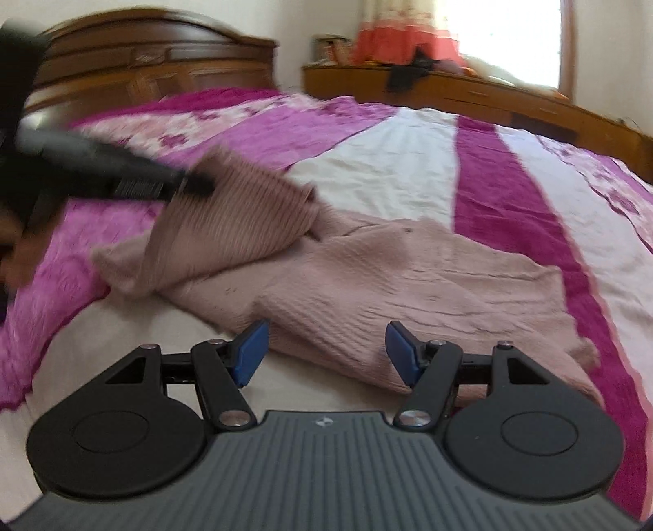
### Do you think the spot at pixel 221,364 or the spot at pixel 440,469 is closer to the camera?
The spot at pixel 440,469 is in front.

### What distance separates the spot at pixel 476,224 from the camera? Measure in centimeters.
About 37.9 cm.

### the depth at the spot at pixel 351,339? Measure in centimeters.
About 18.0 cm.

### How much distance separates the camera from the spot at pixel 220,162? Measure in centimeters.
Around 21.8 cm.

